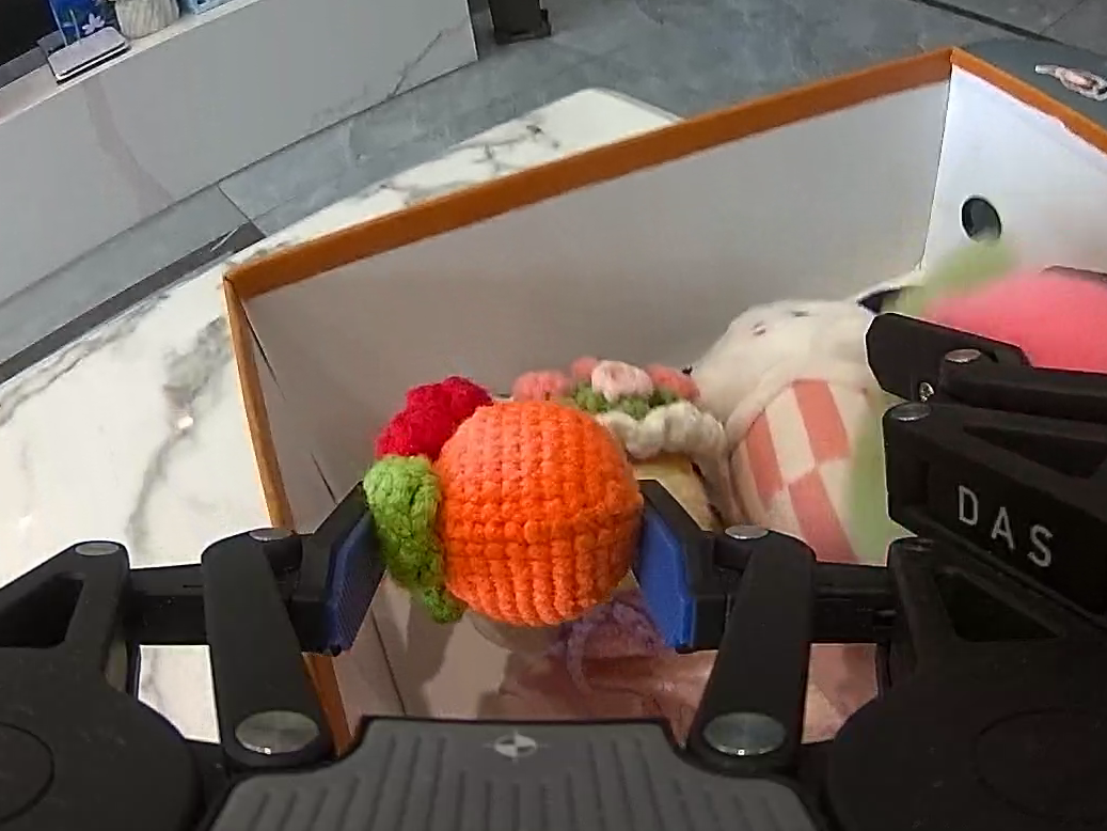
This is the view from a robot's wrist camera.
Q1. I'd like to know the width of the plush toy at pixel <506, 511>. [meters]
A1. 0.044 meters

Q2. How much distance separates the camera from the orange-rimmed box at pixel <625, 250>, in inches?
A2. 10.5 inches

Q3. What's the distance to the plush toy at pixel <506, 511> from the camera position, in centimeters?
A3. 11.7 centimeters

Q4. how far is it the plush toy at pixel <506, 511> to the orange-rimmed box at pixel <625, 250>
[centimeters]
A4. 16.2 centimeters

